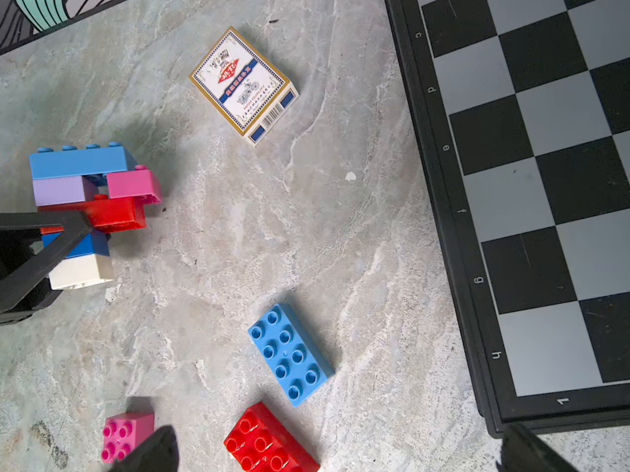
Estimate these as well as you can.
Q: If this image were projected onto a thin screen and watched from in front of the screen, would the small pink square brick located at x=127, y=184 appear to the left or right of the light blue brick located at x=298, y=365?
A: left
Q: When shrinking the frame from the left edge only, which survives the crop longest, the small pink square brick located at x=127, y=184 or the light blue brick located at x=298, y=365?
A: the light blue brick
